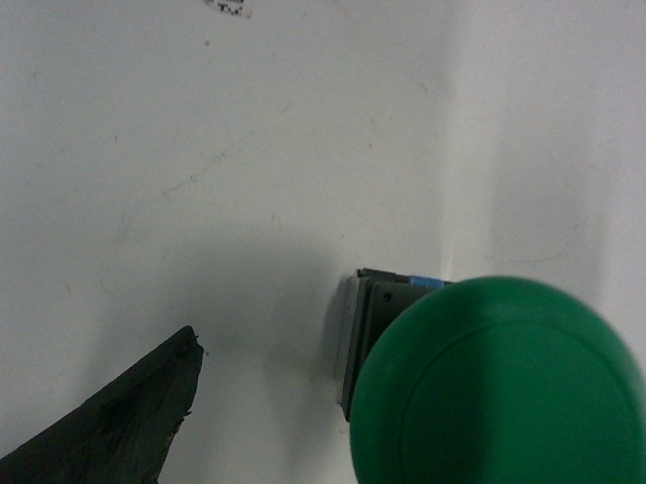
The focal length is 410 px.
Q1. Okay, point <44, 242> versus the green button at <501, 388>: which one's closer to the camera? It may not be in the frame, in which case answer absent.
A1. The green button at <501, 388>

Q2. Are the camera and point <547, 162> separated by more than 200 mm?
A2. No

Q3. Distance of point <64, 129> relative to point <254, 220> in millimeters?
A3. 65 mm

